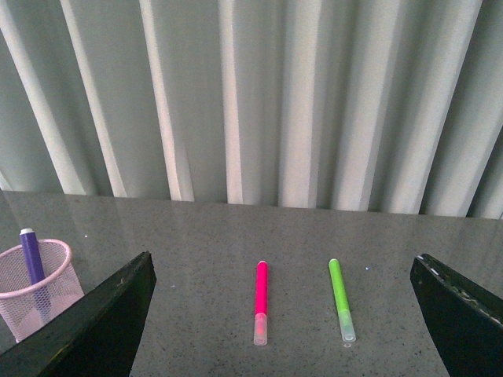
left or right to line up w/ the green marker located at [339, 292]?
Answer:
Right.
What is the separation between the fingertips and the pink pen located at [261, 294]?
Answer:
Approx. 341 millimeters.
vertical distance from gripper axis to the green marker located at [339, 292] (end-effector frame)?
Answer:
Down: 262 millimeters.
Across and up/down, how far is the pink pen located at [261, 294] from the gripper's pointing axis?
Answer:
Right: 4 millimeters and down: 261 millimeters.
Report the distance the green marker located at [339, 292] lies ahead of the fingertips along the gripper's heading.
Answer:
Approx. 225 millimeters.
